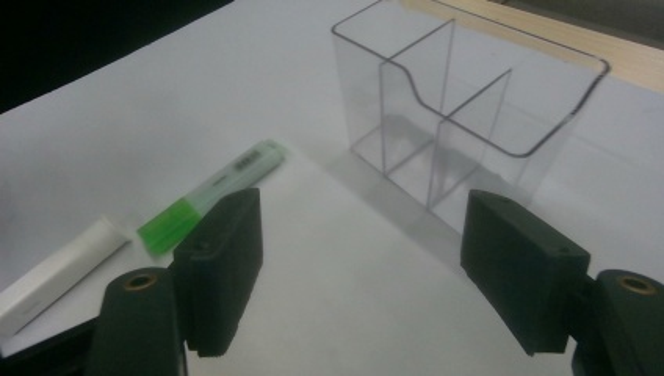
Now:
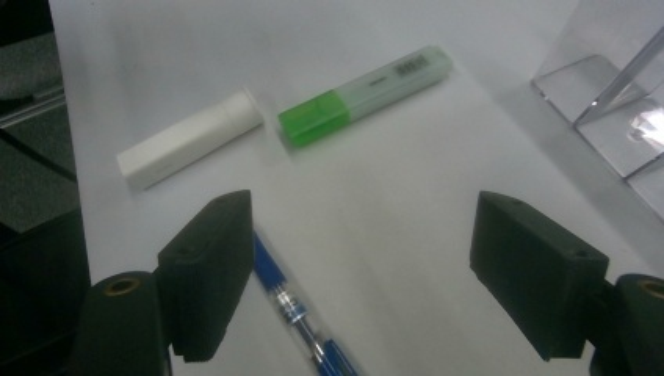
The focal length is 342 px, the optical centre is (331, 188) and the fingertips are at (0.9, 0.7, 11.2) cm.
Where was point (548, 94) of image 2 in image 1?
[363, 154]
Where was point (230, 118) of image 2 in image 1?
[91, 245]
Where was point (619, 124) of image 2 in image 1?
[418, 165]
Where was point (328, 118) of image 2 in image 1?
[181, 222]
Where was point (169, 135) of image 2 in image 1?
[33, 275]
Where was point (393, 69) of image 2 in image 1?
[233, 167]
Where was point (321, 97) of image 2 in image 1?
[173, 206]
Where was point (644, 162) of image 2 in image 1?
[439, 191]
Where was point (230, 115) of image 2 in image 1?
[91, 242]
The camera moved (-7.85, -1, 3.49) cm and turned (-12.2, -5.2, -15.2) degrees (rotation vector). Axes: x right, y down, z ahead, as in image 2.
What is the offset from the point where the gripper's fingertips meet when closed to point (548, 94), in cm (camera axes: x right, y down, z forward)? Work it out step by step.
Match in image 1: (363, 154)
Lens distortion: small
Without the rotation = (363, 154) rotated by (12.2, 5.2, 15.2) degrees = (415, 92)
Disparity in x = 415 - 548 = -133 px
Pixels from centre = 415 - 331 = 84 px
Depth = (focal length * move right - pixels from centre * move ahead) / disparity = (342 * (-7.85) - 84 * 3.49) / (-133) = (-2684.7 - 293.16) / (-133) = -2977.86 / (-133) = 22.4 cm
Right of the camera ~ 14.4 cm
Down from the camera ~ -6.2 cm
From the fingertips = (right, down, depth) - fingertips = (14.4, -6.2, 22.4) - (0.9, 0.7, 11.2) = (13.5, -6.9, 11.2) cm
If I closed now, would that point be between the fingertips? no
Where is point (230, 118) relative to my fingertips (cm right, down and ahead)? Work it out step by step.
Match in image 1: (91, 245)
Lens distortion: small
Without the rotation = (91, 245) rotated by (12.2, 5.2, 15.2) degrees = (136, 114)
Disparity in x = 136 - 230 = -94 px
Pixels from centre = 136 - 331 = -195 px
Depth = (focal length * move right - pixels from centre * move ahead) / disparity = (342 * (-7.85) - (-195) * 3.49) / (-94) = (-2684.7 - (-680.55)) / (-94) = -2004.15 / (-94) = 21.3 cm
Right of the camera = (x - centre x) * depth / focal length = (230 - 331) * 21.3 / 342 = -6.3 cm
Down from the camera = (y - centre y) * depth / focal length = (118 - 188) * 21.3 / 342 = -4.4 cm
From the fingertips = (right, down, depth) - fingertips = (-6.3, -4.4, 21.3) - (0.9, 0.7, 11.2) = (-7.2, -5.1, 10.1) cm
If I closed now, would that point be between the fingertips? no
